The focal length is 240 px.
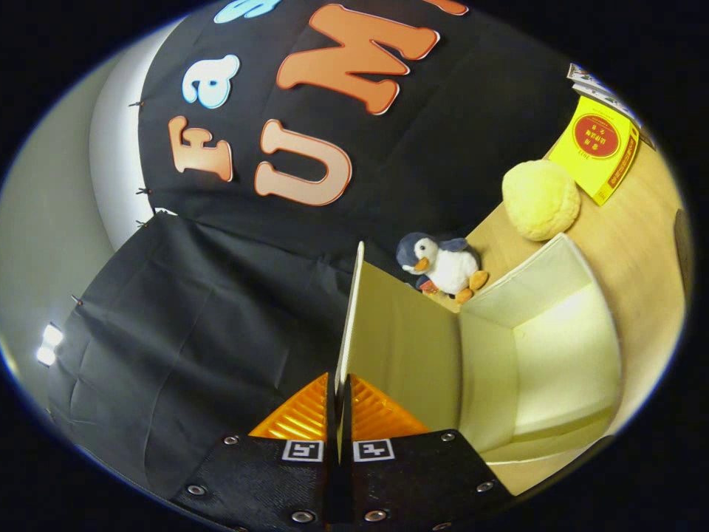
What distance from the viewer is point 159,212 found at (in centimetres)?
87.1

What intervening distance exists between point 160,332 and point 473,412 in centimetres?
92.5

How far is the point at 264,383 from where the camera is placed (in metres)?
0.678

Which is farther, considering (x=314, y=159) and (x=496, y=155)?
(x=314, y=159)

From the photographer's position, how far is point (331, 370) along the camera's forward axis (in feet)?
2.597

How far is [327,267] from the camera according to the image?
0.991 metres

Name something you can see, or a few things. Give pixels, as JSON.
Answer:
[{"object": "storage box", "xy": [562, 355]}, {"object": "table", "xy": [636, 244]}]

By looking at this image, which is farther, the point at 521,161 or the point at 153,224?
the point at 153,224

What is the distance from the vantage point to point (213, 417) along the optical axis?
53.3cm

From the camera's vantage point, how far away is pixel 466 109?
410 mm

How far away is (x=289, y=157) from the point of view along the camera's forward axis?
61.8 centimetres

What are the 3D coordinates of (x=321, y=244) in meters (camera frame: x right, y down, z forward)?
(-0.126, -0.097, 0.926)

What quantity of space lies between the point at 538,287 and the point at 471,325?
0.113 m

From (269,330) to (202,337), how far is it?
0.819 ft

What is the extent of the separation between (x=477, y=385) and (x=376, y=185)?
61.7 centimetres

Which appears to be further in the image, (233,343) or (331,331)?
(331,331)

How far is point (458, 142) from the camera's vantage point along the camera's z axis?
0.495m

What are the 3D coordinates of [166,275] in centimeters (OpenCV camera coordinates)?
(-74.0, 3.7, 74.9)
